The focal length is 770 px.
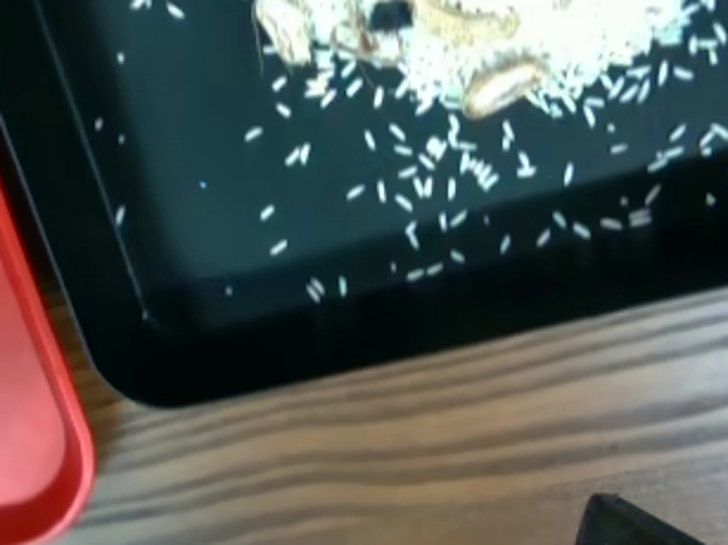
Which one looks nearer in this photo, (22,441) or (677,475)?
(22,441)

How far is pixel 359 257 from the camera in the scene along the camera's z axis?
27.0 centimetres

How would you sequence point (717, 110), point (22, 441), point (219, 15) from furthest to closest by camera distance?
1. point (22, 441)
2. point (717, 110)
3. point (219, 15)

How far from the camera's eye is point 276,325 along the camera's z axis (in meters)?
0.275

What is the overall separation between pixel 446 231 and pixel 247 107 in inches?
3.09

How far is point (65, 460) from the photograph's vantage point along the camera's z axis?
0.288 metres

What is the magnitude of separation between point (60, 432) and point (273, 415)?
3.29 inches

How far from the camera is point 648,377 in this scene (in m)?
0.296

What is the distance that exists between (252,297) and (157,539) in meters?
0.115

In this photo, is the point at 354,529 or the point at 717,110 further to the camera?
the point at 354,529

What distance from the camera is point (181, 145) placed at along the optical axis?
0.251 m

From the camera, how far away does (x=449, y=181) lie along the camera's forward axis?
0.863ft

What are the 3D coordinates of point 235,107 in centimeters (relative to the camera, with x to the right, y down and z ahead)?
(-4.2, -5.4, 24.9)

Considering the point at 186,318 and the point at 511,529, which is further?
the point at 511,529

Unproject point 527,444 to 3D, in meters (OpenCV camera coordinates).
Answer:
(0.058, 0.063, 0.302)

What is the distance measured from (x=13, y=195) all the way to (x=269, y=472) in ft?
0.469

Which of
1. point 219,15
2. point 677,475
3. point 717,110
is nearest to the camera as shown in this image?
point 219,15

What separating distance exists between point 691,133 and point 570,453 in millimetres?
120

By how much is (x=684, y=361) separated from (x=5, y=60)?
0.249m

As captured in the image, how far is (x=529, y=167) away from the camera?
264mm

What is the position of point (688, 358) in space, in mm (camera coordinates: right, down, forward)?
(109, 29, 294)

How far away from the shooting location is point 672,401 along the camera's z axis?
299mm

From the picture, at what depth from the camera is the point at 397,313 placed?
0.272 m
